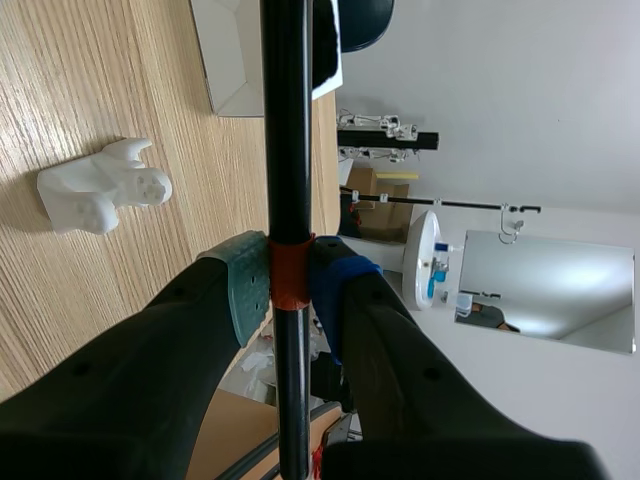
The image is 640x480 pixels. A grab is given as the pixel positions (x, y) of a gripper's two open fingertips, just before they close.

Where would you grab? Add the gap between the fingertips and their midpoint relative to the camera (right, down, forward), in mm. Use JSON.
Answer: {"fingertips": [[43, 214], [154, 164]], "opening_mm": 84, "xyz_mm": [-139, -32, 245]}

